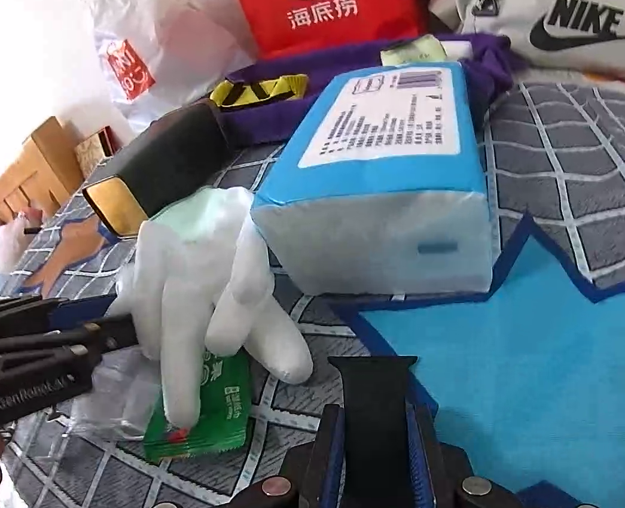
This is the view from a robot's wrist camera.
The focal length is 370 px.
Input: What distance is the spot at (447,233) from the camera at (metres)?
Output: That's 0.124 metres.
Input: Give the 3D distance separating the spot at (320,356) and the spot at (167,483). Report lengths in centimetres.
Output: The distance is about 8.8 centimetres.
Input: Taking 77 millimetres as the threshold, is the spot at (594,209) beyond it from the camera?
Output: Yes
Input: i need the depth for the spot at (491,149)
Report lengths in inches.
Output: 8.5 inches from the camera.
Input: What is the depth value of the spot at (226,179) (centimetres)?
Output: It's about 30.1 centimetres away.
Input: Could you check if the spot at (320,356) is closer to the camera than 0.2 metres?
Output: Yes
